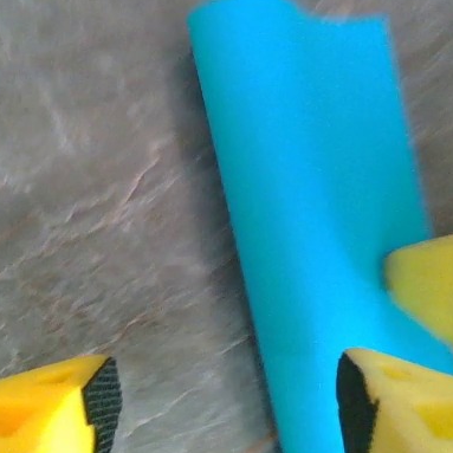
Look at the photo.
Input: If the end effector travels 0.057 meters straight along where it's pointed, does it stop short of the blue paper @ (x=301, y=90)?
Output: yep
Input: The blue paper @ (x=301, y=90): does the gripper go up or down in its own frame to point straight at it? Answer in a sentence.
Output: In the end effector's frame, the vertical direction toward the blue paper @ (x=301, y=90) is up.
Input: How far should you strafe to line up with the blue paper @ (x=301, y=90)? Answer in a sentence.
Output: Centering the tool tip on the blue paper @ (x=301, y=90) calls for a sideways translation of 1.0 inches right.
